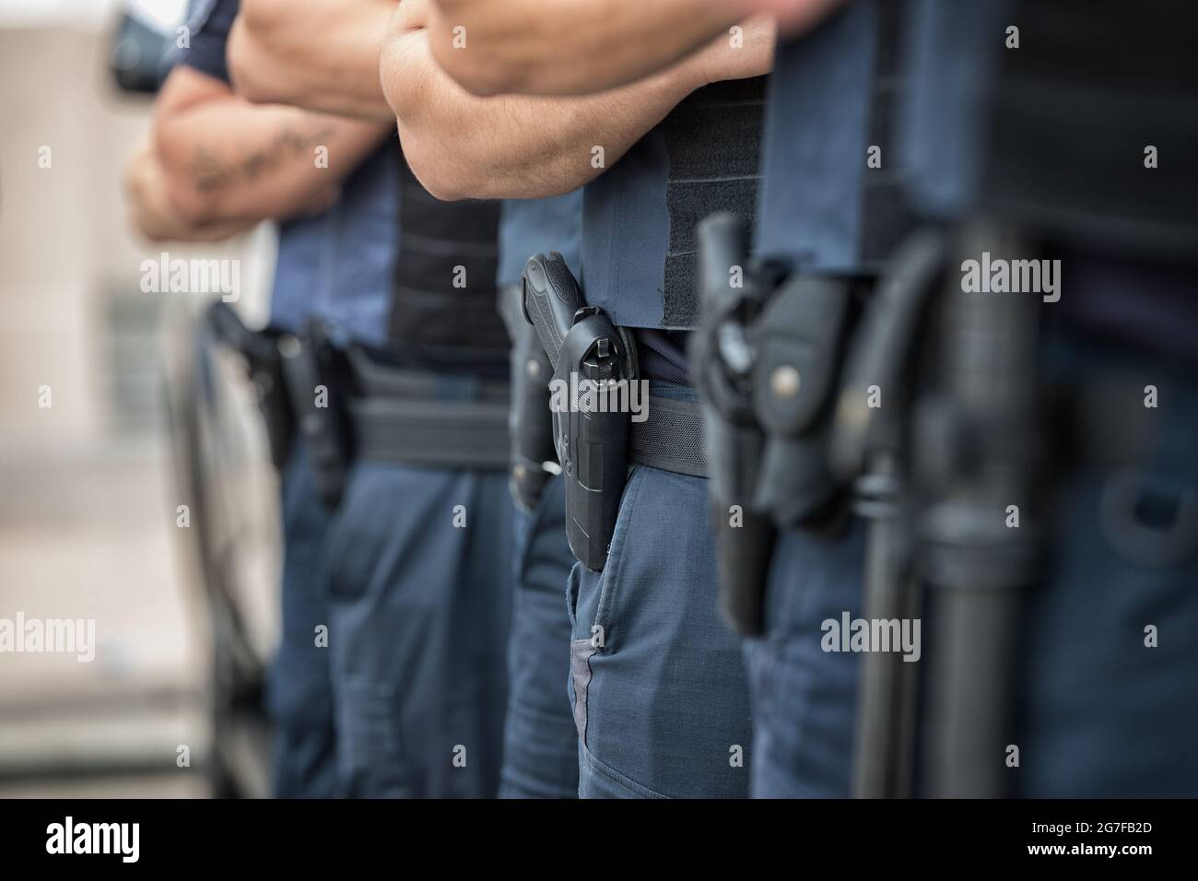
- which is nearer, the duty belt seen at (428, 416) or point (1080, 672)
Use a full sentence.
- Between the duty belt seen at (428, 416) and point (1080, 672), the one that comes first in depth is point (1080, 672).
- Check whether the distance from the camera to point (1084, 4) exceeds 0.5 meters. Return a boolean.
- true
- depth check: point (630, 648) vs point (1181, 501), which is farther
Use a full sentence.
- Between point (630, 648) and point (1181, 501), the greater distance from the camera belongs to point (630, 648).
